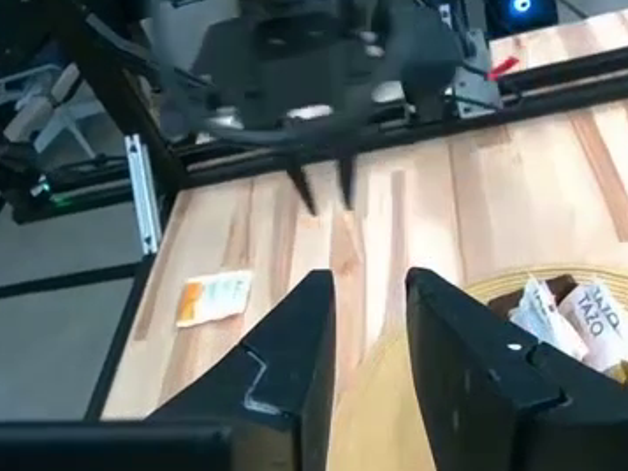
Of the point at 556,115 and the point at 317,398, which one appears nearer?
the point at 317,398

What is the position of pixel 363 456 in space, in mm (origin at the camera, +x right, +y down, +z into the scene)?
(40, 178, 473)

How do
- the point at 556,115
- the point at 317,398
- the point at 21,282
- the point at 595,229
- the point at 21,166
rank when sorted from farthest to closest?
the point at 21,282 → the point at 21,166 → the point at 556,115 → the point at 595,229 → the point at 317,398

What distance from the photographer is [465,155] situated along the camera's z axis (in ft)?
2.17

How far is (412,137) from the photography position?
2.310 ft

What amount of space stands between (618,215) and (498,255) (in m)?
0.12

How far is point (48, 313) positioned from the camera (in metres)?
2.06

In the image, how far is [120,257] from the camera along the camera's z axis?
2136 mm

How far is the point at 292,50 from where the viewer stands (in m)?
0.29

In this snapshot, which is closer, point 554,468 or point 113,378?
point 554,468

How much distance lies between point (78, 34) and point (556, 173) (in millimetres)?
544

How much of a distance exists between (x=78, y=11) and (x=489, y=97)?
0.48 m

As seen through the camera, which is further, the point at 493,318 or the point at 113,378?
the point at 113,378

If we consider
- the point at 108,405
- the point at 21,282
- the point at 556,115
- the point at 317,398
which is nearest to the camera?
the point at 317,398

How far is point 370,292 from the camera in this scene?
0.58 meters

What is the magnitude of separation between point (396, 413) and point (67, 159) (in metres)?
2.57

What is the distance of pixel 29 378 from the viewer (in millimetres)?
1875

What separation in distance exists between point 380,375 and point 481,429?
17.95 inches

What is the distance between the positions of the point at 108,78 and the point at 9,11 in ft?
6.93

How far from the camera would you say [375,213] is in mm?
650

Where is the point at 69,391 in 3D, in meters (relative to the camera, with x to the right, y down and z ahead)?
(-0.743, 0.472, 1.780)

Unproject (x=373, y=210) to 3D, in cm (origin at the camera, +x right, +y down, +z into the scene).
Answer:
(6.9, -3.0, 65.4)

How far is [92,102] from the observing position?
9.114 ft
